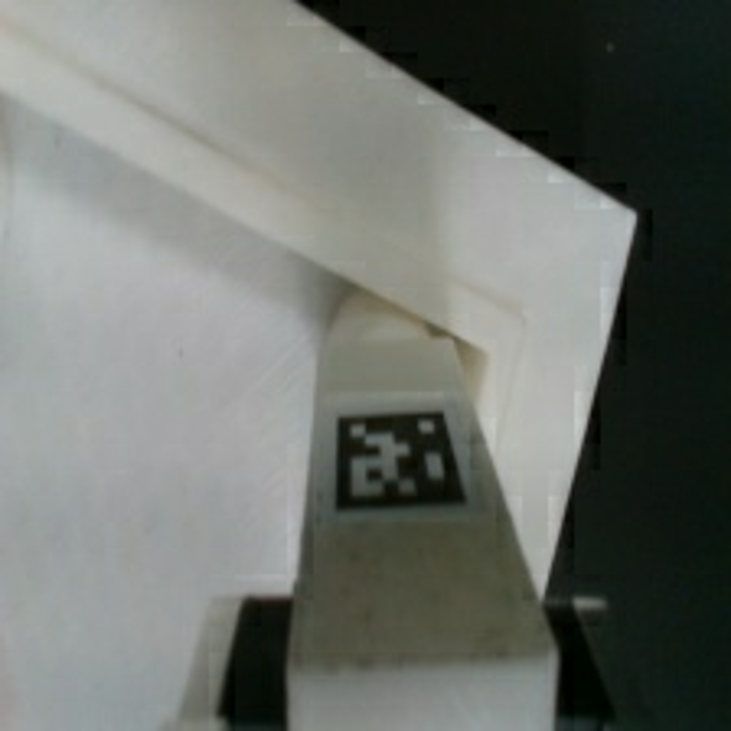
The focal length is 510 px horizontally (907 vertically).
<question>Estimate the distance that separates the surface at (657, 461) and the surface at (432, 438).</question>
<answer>~11.3 centimetres</answer>
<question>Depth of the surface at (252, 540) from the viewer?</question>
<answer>~15.2 centimetres</answer>
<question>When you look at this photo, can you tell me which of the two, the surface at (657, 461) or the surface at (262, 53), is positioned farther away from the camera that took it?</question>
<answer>The surface at (657, 461)</answer>
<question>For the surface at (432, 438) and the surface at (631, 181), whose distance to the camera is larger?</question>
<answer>The surface at (631, 181)</answer>
